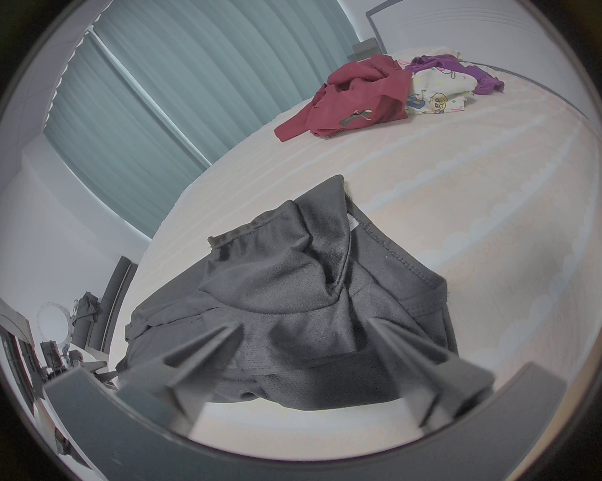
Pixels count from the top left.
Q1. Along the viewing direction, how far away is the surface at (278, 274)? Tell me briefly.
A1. Roughly 0.120 meters from the viewpoint.

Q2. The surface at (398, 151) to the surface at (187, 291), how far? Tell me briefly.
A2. Around 0.378 meters, point to point.

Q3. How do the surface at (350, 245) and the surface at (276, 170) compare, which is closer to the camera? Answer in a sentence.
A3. That's the surface at (350, 245).

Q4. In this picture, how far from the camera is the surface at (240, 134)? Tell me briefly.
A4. Maybe 1.264 meters.

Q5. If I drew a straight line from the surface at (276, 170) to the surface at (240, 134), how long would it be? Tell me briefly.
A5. About 1.345 meters apart.

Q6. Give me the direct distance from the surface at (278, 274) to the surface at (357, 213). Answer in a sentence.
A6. My estimate is 0.096 meters.

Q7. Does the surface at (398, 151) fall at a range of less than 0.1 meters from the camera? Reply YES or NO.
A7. NO.

